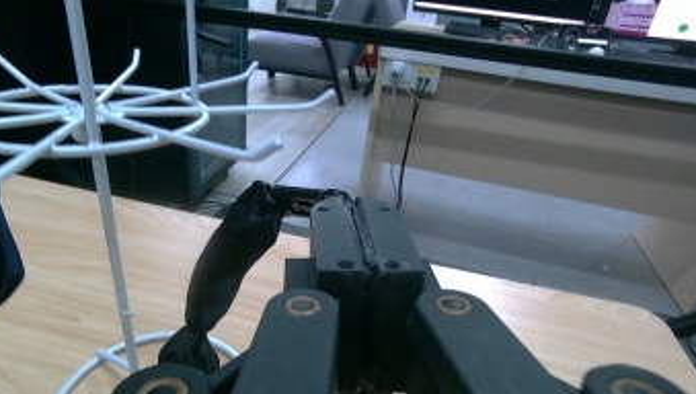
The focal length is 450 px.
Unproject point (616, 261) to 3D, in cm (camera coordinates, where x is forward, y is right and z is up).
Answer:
(178.6, 103.4, -25.2)

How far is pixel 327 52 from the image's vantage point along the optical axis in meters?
3.03

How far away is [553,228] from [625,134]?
696 millimetres

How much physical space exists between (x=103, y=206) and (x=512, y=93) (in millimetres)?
1330

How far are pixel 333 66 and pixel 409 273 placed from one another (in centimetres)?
314.7

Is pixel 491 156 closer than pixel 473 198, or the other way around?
pixel 491 156

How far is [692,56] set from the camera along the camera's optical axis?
150.7 cm

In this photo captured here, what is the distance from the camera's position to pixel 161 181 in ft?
5.04

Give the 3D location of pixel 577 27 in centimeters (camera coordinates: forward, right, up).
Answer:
(159.8, 78.1, 57.7)

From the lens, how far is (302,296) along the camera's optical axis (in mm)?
72

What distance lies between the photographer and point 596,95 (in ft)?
4.32

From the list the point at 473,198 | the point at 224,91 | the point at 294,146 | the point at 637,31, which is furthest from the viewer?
the point at 294,146

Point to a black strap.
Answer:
(224,265)

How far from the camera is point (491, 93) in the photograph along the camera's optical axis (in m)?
1.36

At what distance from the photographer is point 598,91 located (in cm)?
130.9

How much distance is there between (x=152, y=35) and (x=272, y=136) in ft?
4.14

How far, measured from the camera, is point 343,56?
10.742 ft

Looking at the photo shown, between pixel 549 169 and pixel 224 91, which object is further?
pixel 224 91
